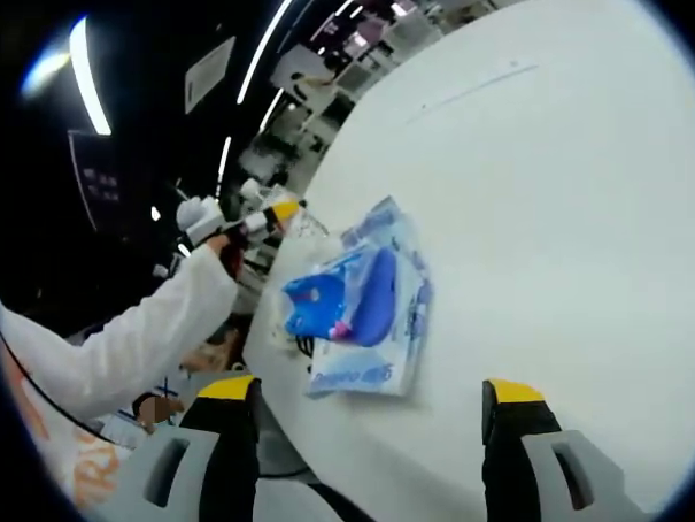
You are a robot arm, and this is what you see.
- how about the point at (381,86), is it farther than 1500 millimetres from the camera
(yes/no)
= no
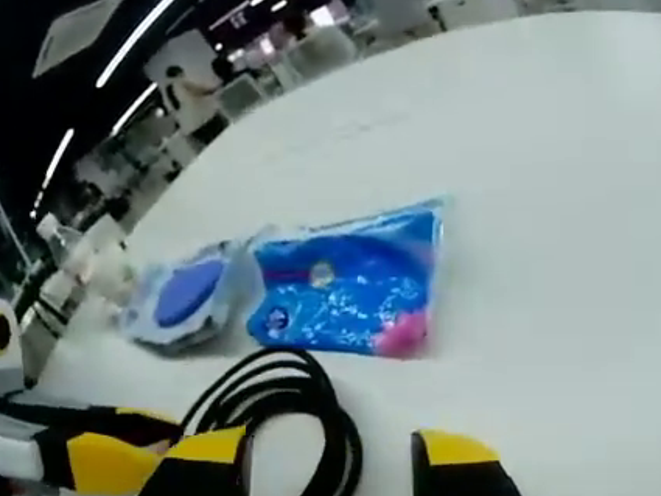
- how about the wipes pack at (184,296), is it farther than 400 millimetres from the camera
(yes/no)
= no
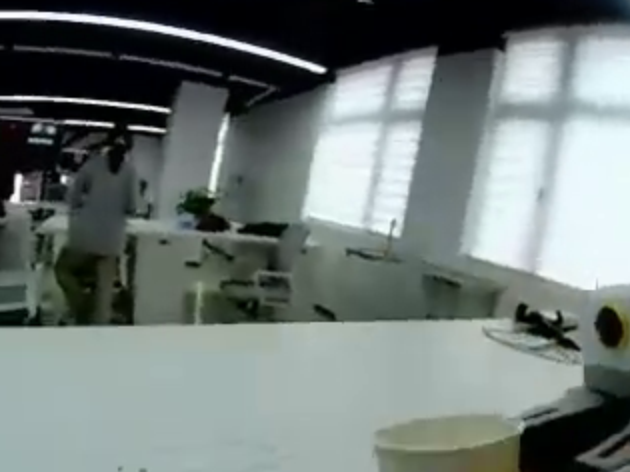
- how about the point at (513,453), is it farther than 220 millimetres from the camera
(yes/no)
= no
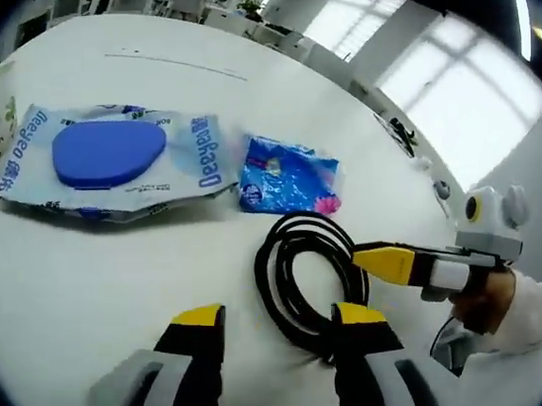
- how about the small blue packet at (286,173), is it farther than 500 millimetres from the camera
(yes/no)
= no
